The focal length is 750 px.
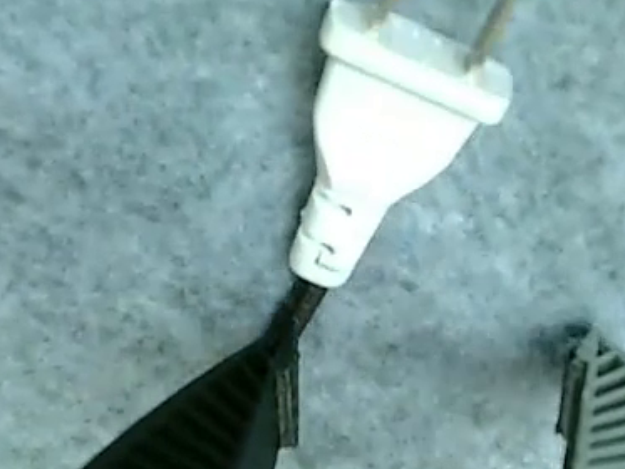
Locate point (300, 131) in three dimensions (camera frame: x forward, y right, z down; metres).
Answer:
(0.108, -0.002, -0.015)

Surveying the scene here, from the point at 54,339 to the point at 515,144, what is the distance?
0.263 feet

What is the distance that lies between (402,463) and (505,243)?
46mm

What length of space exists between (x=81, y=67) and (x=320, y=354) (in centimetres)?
5.7

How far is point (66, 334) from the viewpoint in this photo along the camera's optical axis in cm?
12.6

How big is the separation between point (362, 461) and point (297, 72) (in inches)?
2.77

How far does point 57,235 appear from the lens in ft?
0.39

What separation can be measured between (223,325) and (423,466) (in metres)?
0.04

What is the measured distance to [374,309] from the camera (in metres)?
0.12

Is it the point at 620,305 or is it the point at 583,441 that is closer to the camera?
the point at 583,441

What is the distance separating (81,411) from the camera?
0.13 m

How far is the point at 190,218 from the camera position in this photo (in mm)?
115

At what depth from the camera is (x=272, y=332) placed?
121 mm

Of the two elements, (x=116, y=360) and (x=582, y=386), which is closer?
(x=582, y=386)

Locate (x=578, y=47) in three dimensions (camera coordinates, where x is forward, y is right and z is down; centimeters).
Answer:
(10.0, 3.5, -2.5)

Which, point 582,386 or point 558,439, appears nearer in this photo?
point 582,386

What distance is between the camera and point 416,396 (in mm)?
127

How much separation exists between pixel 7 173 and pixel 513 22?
7.5 centimetres

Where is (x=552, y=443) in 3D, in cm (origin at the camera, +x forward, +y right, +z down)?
(13.0, 4.1, 3.6)

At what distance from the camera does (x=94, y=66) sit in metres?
0.11

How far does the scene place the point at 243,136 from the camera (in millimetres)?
109
